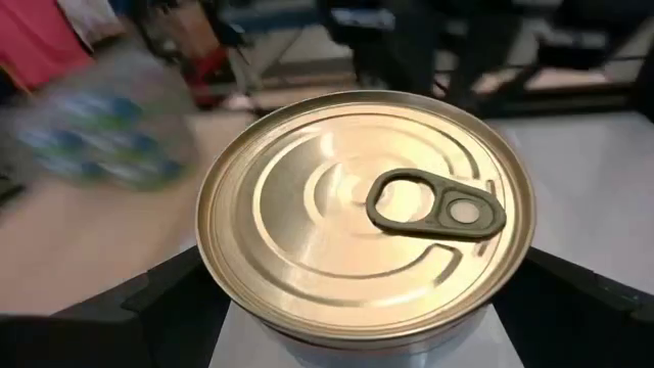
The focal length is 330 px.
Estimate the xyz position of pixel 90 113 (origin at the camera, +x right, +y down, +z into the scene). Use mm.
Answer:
(-180, -55, 246)

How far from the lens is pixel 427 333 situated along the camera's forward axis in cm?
6.7

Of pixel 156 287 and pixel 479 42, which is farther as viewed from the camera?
pixel 479 42

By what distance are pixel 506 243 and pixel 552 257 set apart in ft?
0.065

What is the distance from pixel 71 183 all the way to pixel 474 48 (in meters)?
0.373

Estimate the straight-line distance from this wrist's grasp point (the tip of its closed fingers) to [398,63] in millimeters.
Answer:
131

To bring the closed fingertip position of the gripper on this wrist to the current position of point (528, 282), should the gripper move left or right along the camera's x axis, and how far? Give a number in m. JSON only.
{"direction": "right", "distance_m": 0.040}

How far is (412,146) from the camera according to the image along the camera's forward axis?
96 mm

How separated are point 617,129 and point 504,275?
0.564 m

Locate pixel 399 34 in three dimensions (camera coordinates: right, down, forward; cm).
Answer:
(4.0, -8.8, 19.0)

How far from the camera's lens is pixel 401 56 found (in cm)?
19.4

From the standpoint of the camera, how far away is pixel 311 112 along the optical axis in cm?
10.8

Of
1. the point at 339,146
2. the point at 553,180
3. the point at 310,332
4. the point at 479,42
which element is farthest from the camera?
the point at 553,180

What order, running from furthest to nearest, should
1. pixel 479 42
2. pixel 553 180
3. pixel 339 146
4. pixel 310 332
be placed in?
pixel 553 180 → pixel 479 42 → pixel 339 146 → pixel 310 332

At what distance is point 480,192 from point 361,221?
31mm

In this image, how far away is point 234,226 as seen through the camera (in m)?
0.085

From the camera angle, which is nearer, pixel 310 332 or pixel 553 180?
pixel 310 332

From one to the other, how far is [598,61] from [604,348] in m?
0.191

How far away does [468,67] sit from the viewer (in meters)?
0.192

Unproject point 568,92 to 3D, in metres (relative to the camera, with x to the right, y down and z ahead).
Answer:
(0.394, -0.157, 0.541)

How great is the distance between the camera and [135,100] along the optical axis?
26.1 centimetres

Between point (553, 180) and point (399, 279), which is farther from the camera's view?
point (553, 180)

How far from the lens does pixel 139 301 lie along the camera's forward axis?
0.062 m

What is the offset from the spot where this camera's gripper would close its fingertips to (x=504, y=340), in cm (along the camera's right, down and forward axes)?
(14.4, 11.6, 18.0)

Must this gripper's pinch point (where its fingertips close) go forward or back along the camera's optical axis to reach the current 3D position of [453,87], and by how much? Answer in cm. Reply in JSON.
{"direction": "forward", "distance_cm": 8.5}

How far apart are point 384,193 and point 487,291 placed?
0.033m

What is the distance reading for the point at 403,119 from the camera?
103mm
